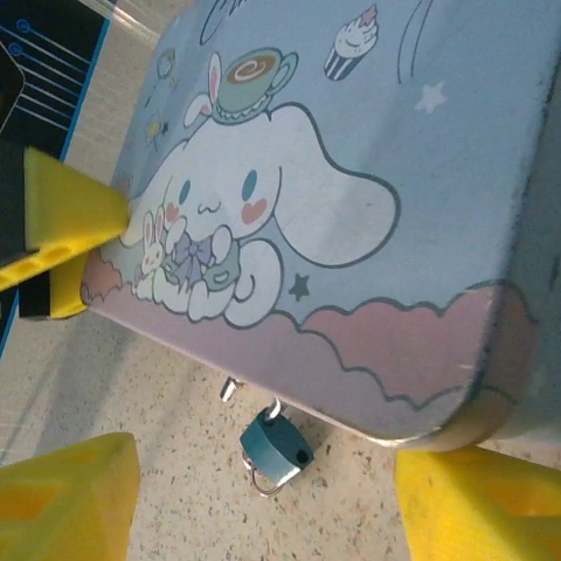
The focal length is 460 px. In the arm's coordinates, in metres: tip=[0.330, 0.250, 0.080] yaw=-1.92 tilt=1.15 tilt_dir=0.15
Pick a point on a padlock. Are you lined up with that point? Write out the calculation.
Padlock: pixel (275, 449)
Where the gripper would land if lowered straight down: (265, 455)
Gap right in the image: about -0.052 m (as if seen from straight overhead; perspective puts the point's pixel right of the landing spot)
Gap up in the image: about 0.010 m
Image right, in the arm's axes = (cos(yaw), sin(yaw)) = (cos(-1.92), sin(-1.92)) = (-0.342, -0.940)
Image up, in the arm's axes = (-sin(yaw), cos(yaw)) = (0.940, -0.342)
Move = gap right * image right + gap up * image up = -0.052 * (-0.342, -0.940) + 0.010 * (0.940, -0.342) = (0.027, 0.045) m
Goal = tip + move = (0.330, 0.250) + (0.027, 0.045) = (0.357, 0.295) m
Distance to move = sqrt(0.027^2 + 0.045^2) = 0.052 m
Lined up (within 0.02 m)? 0.052 >= 0.02, so no
